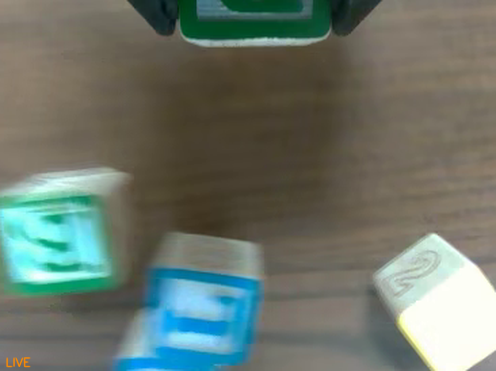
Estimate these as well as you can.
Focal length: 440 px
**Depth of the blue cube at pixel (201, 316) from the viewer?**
13.1 centimetres

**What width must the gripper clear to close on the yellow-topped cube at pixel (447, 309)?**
3.1 centimetres

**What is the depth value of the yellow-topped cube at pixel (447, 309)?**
13.5 centimetres

